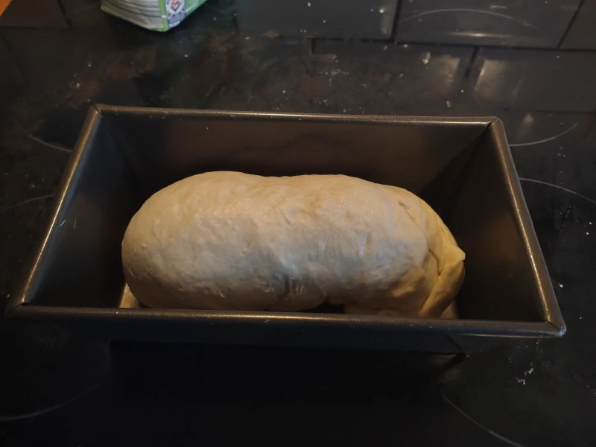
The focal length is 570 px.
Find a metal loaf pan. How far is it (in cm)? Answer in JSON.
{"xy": [291, 150], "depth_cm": 33.3}
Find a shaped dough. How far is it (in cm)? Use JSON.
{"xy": [289, 246], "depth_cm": 28.3}
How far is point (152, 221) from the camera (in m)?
0.30
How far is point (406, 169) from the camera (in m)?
0.34
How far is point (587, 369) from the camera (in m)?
0.31
